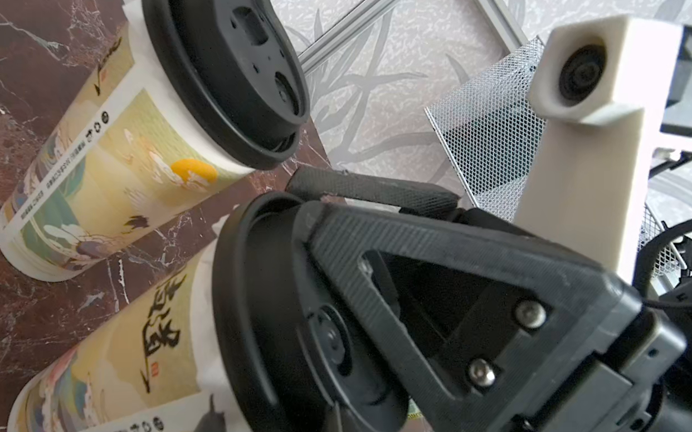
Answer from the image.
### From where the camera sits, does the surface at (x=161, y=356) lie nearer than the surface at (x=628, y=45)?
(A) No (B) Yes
(B)

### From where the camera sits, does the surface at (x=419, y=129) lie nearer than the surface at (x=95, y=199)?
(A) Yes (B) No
(B)

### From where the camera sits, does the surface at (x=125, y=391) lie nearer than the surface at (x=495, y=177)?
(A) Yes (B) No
(A)

